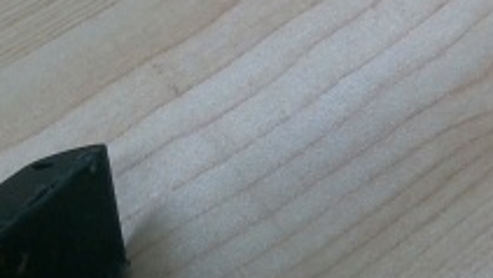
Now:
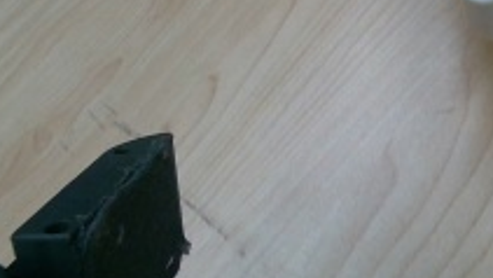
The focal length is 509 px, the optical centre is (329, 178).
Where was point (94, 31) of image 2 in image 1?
out of view
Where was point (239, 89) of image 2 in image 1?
out of view
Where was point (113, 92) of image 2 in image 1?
out of view
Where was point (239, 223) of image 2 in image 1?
out of view
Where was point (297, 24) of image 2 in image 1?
out of view
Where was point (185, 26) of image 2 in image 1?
out of view
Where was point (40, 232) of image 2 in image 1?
on the gripper
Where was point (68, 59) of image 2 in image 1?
out of view
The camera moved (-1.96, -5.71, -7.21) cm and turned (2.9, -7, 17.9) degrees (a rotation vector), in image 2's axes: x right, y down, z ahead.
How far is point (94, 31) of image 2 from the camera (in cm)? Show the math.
Match in image 1: out of view, so can't triangulate
Depth ≈ 28.7 cm
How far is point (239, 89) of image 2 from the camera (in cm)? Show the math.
Match in image 1: out of view, so can't triangulate
Depth ≈ 24.2 cm
